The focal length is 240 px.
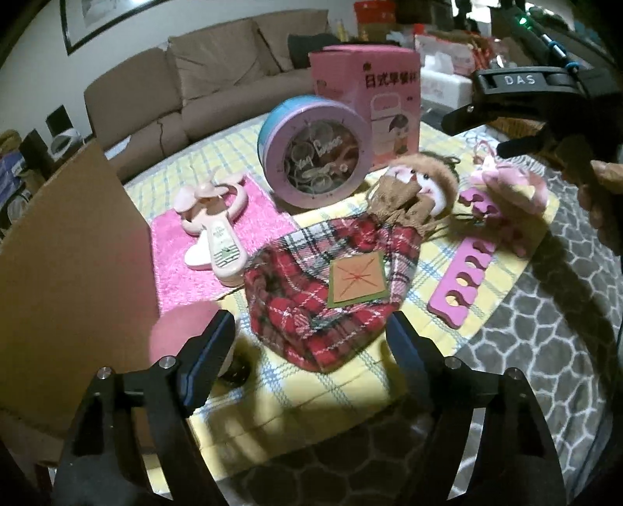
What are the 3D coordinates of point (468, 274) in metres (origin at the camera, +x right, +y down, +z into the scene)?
(0.124, 0.018, 0.157)

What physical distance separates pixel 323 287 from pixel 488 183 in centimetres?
25.4

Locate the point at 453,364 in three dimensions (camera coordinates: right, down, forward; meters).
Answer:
(0.052, 0.041, 0.069)

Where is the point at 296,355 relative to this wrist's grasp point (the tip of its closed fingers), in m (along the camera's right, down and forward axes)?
(-0.008, 0.029, 0.004)

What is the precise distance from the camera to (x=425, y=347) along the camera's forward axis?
0.081 meters

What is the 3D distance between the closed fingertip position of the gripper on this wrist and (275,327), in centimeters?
2.2

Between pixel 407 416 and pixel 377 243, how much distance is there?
12.4 centimetres

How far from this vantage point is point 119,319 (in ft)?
0.349

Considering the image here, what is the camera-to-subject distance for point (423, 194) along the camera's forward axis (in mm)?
184

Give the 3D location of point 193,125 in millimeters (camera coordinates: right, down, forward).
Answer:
(-472, -510, 796)

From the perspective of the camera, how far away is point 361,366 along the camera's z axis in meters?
0.136

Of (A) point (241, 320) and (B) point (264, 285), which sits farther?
(A) point (241, 320)

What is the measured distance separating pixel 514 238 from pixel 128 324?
0.332 meters

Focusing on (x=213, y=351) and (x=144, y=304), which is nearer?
(x=213, y=351)

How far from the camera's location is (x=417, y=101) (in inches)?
9.23

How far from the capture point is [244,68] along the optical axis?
107.1cm

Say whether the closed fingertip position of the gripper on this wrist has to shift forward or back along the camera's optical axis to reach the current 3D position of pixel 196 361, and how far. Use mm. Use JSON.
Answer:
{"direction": "back", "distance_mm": 58}

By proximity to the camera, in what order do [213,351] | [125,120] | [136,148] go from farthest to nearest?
[125,120]
[136,148]
[213,351]

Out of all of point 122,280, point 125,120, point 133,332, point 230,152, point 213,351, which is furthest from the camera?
point 125,120

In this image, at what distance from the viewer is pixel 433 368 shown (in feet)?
0.227

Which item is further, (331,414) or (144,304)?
(144,304)

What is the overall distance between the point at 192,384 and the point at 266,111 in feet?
3.445

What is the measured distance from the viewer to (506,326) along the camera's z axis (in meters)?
0.130

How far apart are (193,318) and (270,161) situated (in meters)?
0.143

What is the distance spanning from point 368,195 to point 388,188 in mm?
58

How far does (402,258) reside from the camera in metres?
0.152

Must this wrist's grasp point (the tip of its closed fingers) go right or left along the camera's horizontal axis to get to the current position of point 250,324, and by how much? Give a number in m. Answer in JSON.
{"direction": "left", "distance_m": 0.040}
